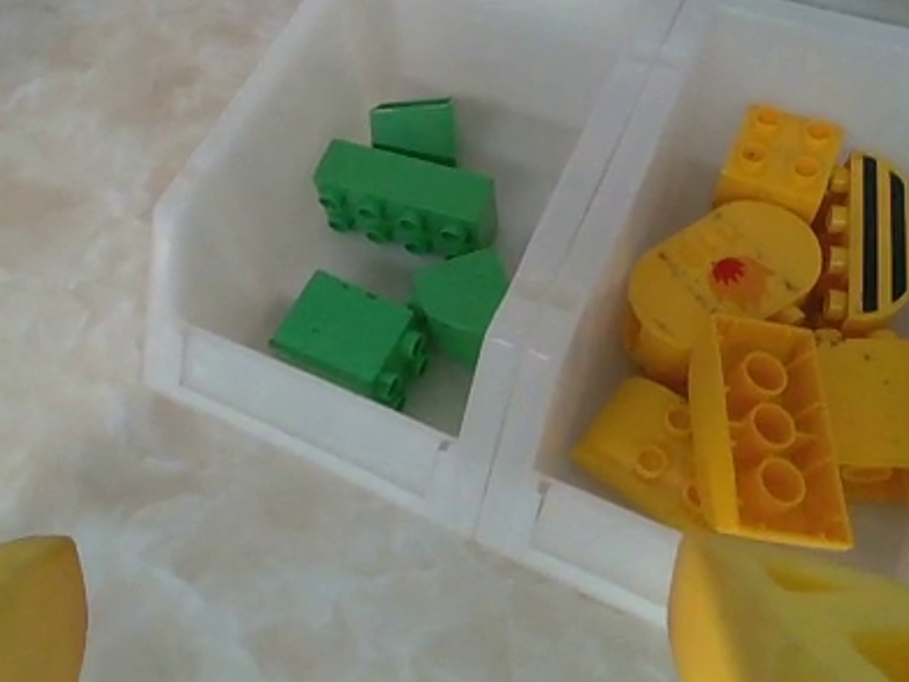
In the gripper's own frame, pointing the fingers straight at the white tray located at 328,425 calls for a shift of 1.4 centimetres to the left and 9.8 centimetres down.
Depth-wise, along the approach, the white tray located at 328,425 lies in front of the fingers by 15.4 centimetres.
